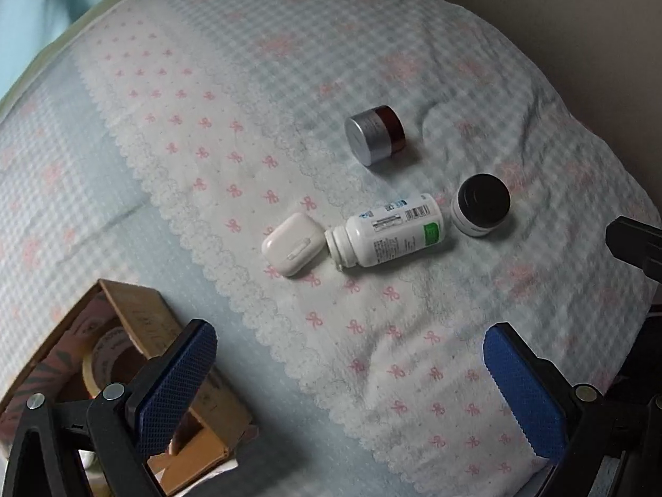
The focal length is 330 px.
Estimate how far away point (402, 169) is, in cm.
33.5
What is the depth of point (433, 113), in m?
0.350
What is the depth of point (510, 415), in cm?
27.5
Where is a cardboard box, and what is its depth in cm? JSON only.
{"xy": [217, 403], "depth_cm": 22.5}
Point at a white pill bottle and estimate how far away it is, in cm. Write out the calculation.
Location: (402, 227)
Edges: (330, 251), (441, 213)
Apparent size = sqrt((441 - 330)**2 + (251 - 213)**2) = 117 px
True size ~ 10.4 cm
Distance from the camera = focal length * true size / apparent size = 330 * 10.4 / 117 = 29.3 cm
